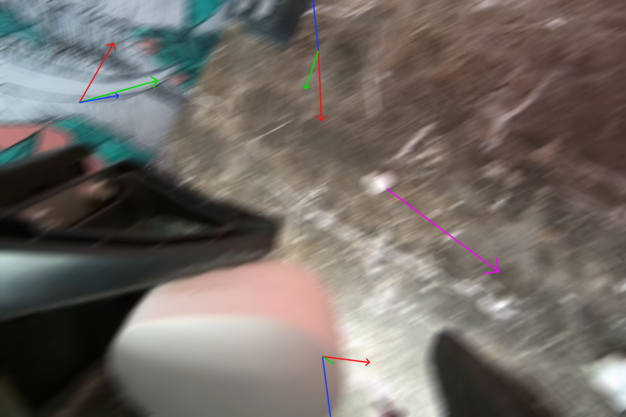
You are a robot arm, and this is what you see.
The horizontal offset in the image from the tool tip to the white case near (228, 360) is 13 mm to the left.
